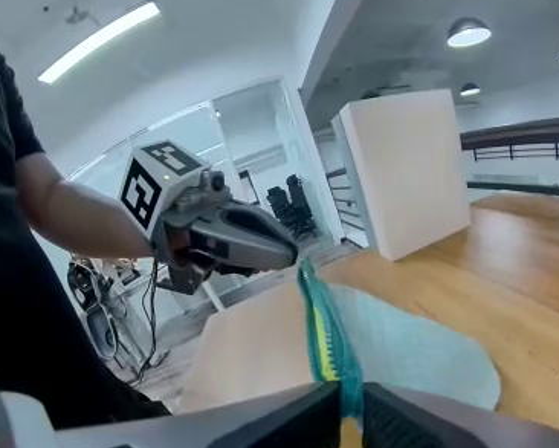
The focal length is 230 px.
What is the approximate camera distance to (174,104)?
280.0 cm

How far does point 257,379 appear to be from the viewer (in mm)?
290

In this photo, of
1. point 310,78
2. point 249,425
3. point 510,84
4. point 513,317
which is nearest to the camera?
point 249,425

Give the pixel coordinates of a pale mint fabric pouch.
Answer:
[411, 344]

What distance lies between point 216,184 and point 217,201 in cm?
1.9

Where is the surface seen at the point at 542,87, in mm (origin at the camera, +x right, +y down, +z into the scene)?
(5094, -3346, 2596)

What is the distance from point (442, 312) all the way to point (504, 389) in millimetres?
136

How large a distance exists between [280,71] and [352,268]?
3.084 m

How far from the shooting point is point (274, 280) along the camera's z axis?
289.5 cm

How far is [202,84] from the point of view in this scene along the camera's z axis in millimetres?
2788

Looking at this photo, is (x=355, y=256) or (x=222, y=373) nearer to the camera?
(x=222, y=373)

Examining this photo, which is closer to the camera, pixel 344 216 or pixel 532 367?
pixel 532 367

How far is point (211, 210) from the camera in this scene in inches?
10.38

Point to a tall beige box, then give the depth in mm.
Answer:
[403, 172], 400 mm

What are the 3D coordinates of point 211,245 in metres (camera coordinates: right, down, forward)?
(-0.068, 0.020, 0.238)

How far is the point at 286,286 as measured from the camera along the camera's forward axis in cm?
54.5

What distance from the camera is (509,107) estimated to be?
142.25 inches

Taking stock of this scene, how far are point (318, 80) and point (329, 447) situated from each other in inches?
124.00

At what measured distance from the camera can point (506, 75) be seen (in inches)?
131.16
